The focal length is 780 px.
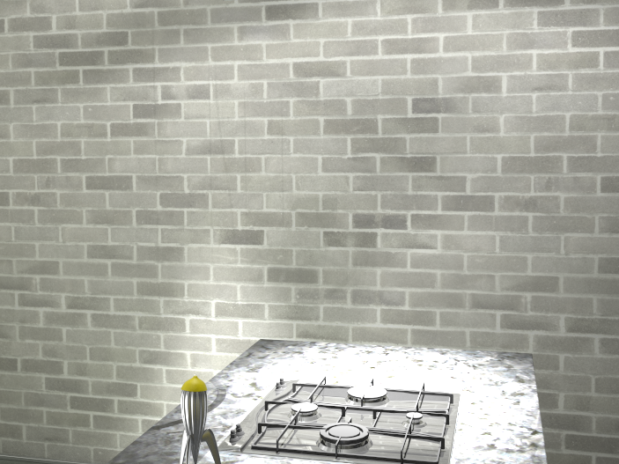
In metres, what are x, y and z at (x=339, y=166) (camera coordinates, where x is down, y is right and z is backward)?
(-0.30, 0.14, -3.58)

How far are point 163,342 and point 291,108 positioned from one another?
132cm

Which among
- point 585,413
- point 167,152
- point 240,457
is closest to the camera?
point 240,457

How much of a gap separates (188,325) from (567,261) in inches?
70.9

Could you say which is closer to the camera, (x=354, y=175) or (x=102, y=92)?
(x=354, y=175)

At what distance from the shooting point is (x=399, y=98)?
348 centimetres

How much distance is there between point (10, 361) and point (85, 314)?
0.52m

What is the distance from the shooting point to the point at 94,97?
12.6 feet

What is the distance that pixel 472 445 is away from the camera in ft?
5.70

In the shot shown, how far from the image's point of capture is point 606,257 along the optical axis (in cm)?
335

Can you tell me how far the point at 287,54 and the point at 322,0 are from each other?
0.95 ft

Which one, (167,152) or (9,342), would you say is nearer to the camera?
(167,152)

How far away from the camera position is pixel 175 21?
370cm

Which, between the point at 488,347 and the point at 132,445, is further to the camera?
the point at 488,347

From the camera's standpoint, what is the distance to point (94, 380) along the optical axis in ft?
13.2

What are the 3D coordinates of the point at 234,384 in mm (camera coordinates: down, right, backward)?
(424, -209, -2192)

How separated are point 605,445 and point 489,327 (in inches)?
27.8

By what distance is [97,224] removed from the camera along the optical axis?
3913 mm

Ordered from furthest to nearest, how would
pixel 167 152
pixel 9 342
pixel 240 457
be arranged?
pixel 9 342 > pixel 167 152 > pixel 240 457

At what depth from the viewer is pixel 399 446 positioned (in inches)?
67.5

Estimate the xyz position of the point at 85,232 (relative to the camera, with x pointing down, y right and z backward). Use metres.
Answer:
(0.00, -1.13, -3.93)

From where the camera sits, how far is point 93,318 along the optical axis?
13.0 ft

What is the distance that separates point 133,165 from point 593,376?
92.1 inches
